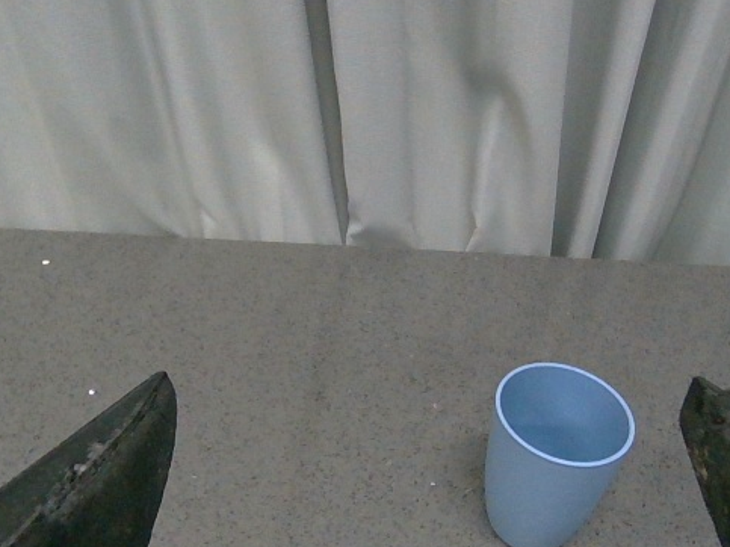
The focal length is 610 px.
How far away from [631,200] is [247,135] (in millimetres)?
423

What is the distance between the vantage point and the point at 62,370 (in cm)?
49.1

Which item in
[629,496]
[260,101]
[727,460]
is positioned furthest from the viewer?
[260,101]

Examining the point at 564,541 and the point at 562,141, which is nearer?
the point at 564,541

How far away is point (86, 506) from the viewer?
0.072 metres

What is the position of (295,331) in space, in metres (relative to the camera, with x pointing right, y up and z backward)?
(-0.064, -0.054, -0.557)

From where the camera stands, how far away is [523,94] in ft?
1.919

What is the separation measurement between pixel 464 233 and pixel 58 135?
439 mm

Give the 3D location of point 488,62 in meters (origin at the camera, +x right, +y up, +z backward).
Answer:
(0.119, 0.202, -0.581)

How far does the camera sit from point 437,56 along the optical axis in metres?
0.583

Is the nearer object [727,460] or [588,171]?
[727,460]

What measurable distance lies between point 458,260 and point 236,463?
14.27 inches

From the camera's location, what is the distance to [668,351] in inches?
22.44

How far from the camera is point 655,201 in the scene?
2.178 feet

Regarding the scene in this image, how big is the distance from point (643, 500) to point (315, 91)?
0.446 meters

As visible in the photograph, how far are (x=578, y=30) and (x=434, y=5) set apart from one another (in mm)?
145

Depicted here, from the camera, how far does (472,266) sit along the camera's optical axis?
2.226 ft

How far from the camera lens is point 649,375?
0.541 meters

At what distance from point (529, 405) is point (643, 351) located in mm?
247

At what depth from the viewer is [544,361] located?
53.8 centimetres

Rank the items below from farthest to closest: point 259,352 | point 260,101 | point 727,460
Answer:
point 260,101 > point 259,352 > point 727,460

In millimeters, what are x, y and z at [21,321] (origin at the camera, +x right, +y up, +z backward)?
(-311, -43, -544)

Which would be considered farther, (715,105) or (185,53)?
(715,105)
